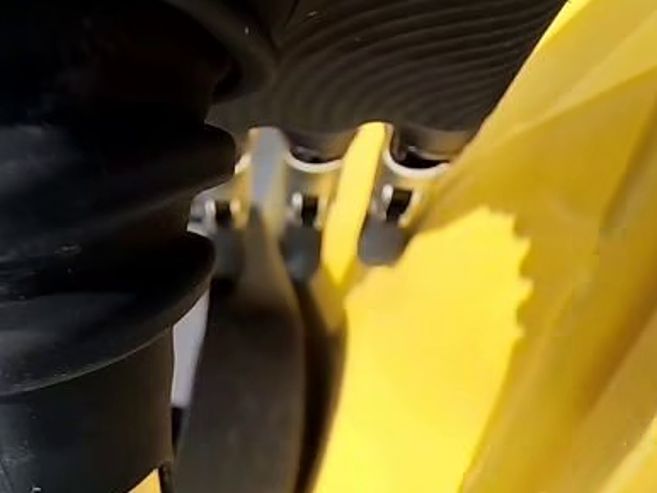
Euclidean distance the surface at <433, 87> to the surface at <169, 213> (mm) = 48
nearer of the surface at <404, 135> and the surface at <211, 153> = surface at <211, 153>
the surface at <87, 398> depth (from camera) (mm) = 57
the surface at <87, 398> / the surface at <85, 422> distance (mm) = 4
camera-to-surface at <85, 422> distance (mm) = 58
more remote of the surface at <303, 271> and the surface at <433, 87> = surface at <303, 271>
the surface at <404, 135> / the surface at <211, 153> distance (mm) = 66
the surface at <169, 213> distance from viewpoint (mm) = 62
